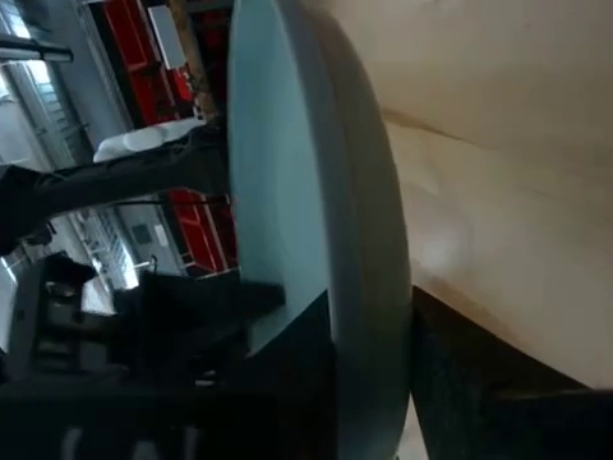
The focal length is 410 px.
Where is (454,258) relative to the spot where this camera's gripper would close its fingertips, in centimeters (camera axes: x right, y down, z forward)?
(8.6, 0.0, 17.8)

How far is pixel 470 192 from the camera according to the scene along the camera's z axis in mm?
241

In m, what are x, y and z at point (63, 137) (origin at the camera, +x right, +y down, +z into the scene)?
(-2.310, -0.883, 4.136)

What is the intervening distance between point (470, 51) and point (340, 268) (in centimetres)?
18.2

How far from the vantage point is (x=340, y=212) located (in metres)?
0.079

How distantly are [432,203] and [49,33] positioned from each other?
473.0cm

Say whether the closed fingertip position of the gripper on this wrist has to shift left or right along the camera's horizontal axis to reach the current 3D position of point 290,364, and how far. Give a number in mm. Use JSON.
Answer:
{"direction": "left", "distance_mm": 22}

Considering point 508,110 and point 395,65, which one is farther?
point 395,65

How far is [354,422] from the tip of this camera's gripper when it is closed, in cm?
3.5

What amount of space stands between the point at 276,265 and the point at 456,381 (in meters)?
0.175

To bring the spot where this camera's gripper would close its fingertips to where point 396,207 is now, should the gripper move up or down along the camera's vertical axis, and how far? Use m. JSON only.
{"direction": "up", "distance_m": 0.025}

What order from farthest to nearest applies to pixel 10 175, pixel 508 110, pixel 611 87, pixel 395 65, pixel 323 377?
pixel 10 175 > pixel 395 65 > pixel 508 110 > pixel 611 87 > pixel 323 377

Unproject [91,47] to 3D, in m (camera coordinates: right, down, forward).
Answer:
(-1.997, -1.698, 4.027)

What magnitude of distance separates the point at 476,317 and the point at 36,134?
4.503m

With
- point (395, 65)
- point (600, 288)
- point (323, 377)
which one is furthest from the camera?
point (395, 65)

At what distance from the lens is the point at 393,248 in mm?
83

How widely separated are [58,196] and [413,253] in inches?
15.29

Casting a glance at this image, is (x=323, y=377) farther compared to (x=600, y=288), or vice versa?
(x=600, y=288)

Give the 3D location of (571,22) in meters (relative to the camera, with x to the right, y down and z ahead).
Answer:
(0.099, -0.078, 0.146)

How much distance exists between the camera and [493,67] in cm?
19.3

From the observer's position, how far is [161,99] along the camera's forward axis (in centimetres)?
365.5

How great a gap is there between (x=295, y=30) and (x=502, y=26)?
0.136 metres

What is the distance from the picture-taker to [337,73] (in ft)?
0.291

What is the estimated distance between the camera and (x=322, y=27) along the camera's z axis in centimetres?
9.7

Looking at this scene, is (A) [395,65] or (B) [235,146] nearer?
(B) [235,146]

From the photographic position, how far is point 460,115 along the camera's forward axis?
0.760 ft

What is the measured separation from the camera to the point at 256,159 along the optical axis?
0.775ft
